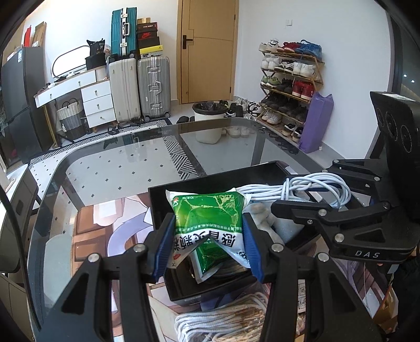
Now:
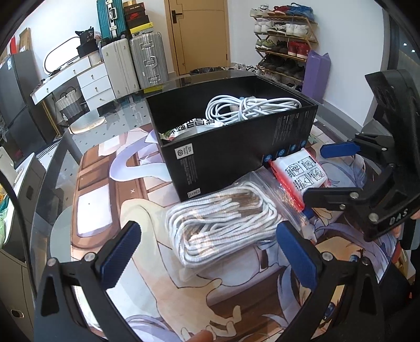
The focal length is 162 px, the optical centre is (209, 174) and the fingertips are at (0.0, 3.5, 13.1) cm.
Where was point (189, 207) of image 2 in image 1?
[197, 321]
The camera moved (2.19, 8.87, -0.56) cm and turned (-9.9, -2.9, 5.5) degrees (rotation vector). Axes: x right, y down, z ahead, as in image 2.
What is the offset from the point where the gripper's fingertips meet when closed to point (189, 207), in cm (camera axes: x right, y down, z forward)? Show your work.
In image 1: (197, 321)
Lens distortion: too large to triangulate
Estimated depth ≈ 13.1 cm
Right of the camera = (x - centre x) * depth / focal length = (189 - 209) * 13.1 / 162 = -1.6 cm
Down from the camera = (y - centre y) * depth / focal length = (207 - 174) * 13.1 / 162 = 2.7 cm
From the fingertips = (right, down, depth) - fingertips = (-1.6, 2.7, 13.1) - (0.0, 3.5, 13.1) = (-1.6, -0.8, 0.0) cm
Is that point where the fingertips would close? yes
